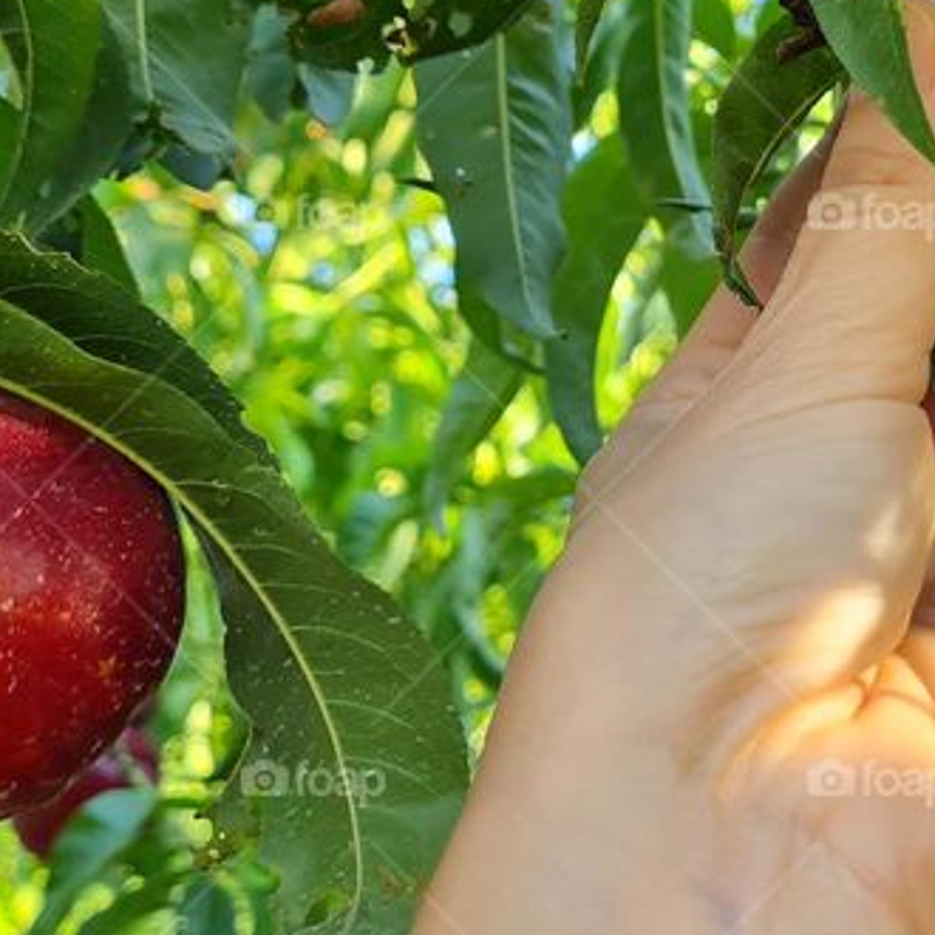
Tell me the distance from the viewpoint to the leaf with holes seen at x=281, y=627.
About 20.3 inches.

